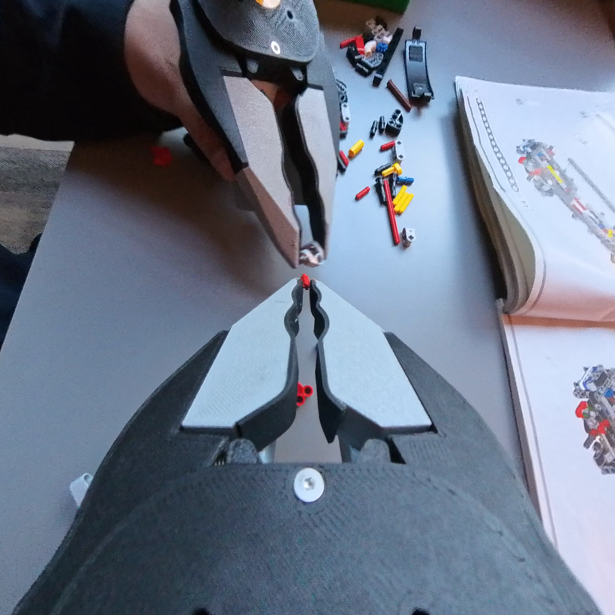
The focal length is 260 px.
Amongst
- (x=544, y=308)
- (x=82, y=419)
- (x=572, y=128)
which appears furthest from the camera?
(x=572, y=128)

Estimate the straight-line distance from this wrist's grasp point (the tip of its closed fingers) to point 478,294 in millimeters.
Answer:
155

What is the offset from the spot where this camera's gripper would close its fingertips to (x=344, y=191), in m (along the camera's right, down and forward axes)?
(0.034, -0.091, 0.081)

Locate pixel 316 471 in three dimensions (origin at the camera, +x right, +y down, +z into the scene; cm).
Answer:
(0.2, 3.3, 5.2)

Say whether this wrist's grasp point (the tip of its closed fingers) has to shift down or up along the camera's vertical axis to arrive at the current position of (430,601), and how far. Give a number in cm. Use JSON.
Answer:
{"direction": "down", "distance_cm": 5.7}

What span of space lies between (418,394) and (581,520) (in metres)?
0.211

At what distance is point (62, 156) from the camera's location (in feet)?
3.358

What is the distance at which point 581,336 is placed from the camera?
0.671ft

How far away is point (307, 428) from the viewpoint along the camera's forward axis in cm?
17.7

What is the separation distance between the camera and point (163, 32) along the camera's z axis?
0.151 m

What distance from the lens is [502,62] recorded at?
0.296 m

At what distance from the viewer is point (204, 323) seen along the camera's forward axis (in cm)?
19.2

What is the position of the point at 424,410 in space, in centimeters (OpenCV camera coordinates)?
(3.1, 2.7, 6.8)

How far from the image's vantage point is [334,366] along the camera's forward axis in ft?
0.267

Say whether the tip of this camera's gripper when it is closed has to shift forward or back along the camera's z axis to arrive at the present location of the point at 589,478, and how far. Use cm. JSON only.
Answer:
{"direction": "forward", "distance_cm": 2.3}

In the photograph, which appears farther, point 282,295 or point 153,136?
point 153,136

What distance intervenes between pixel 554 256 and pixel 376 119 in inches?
7.93

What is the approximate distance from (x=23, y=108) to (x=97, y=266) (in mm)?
125

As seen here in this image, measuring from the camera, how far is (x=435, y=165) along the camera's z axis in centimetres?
24.9

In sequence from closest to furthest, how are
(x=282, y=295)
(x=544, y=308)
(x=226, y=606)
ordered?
(x=226, y=606)
(x=282, y=295)
(x=544, y=308)

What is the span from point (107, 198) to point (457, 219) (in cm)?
30.2

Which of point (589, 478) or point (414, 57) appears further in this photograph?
point (414, 57)

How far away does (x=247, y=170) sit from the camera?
0.448ft

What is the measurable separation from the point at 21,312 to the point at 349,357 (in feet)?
0.787

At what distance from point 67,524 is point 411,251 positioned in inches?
11.77

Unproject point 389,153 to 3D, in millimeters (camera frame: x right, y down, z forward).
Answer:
(79, -149, 249)

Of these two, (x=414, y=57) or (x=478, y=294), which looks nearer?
(x=478, y=294)
